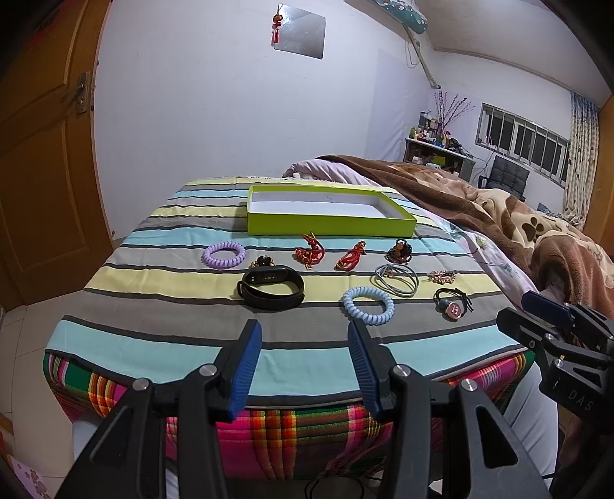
From the spot at (x=393, y=351), how far is the spot at (x=264, y=79) (inches)?

62 inches

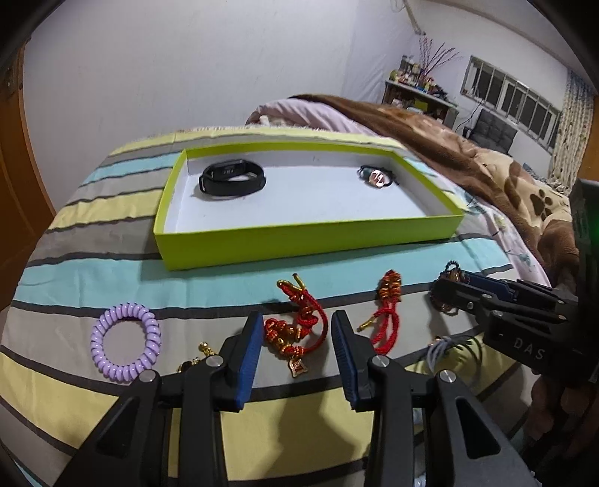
From the spot at (x=238, y=384), how far is the spot at (x=431, y=381) (inches)?

3 inches

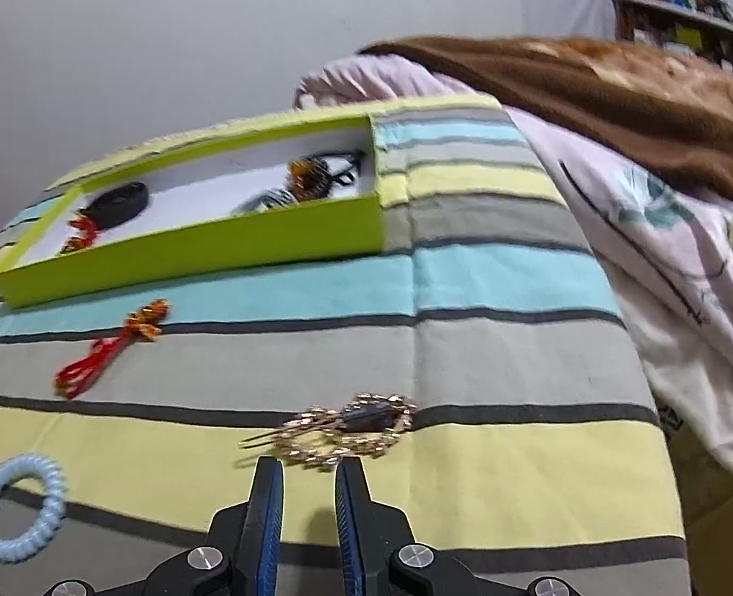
From the spot at (x=261, y=254), how far is the spot at (x=500, y=373) (inches)?

5 inches

